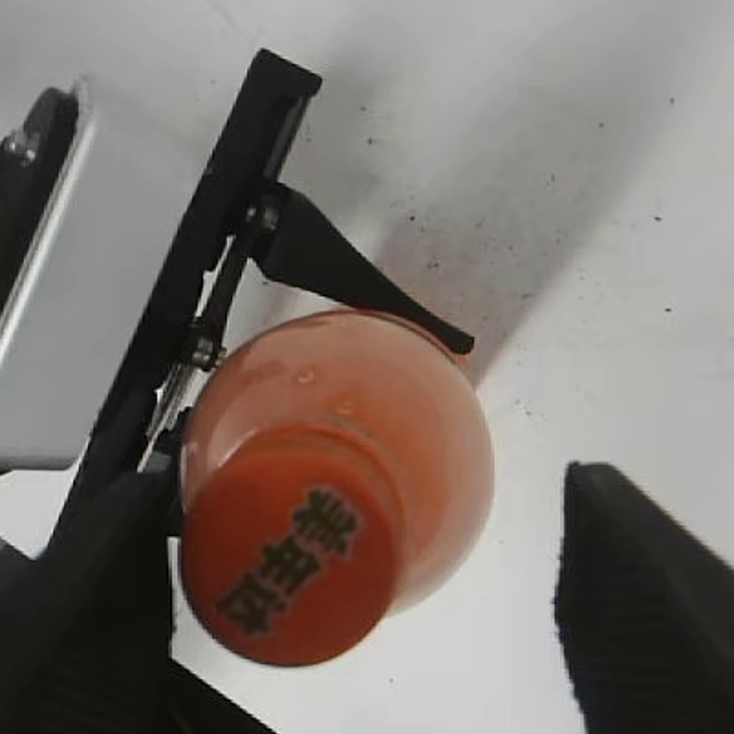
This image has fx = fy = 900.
gripper aperture needed for the orange cap @ <288, 540>? -> about 2.7 centimeters
How far apart, point to point, are the bottle @ <337, 458> and the orange cap @ <288, 540>? -> about 1.2 centimeters
